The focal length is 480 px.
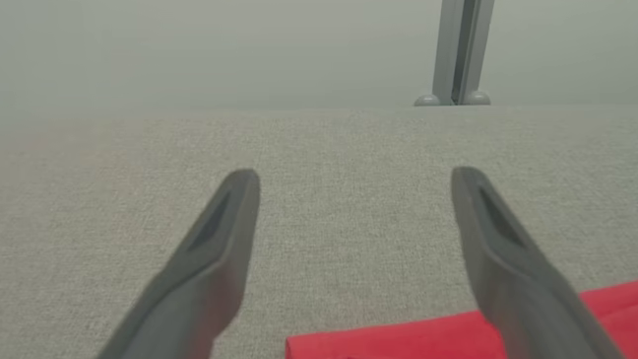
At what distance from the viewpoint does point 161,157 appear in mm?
362

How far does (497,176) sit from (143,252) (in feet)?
0.73

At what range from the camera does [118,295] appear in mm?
251

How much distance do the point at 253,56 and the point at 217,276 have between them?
63.2cm

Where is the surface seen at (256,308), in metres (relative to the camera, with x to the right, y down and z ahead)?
(-0.029, 0.061, 0.237)

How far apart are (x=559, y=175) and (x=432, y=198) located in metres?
0.09

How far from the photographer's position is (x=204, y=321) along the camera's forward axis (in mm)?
78

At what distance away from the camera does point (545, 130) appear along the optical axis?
36.9cm

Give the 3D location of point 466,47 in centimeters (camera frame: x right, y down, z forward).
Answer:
(21.4, -19.1, 66.9)

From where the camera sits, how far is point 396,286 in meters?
0.24

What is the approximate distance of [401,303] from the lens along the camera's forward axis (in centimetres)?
23.4

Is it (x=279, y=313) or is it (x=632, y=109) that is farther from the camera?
(x=632, y=109)

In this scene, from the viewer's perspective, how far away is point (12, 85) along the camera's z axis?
28.56 inches

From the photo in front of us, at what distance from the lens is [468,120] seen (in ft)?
1.29

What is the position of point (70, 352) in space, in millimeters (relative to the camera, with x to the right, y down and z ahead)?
(-109, 76, 227)

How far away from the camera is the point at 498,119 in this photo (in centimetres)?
39.0

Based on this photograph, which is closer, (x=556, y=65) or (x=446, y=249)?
(x=446, y=249)

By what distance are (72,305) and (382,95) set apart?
1.775 feet

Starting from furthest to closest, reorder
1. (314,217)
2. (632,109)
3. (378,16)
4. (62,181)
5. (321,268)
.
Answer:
(378,16) > (632,109) > (62,181) > (314,217) > (321,268)

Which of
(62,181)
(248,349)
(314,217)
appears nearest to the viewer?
(248,349)

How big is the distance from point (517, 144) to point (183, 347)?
32.9cm

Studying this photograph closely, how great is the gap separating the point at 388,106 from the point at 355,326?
1.740 feet

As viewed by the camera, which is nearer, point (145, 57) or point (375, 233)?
point (375, 233)
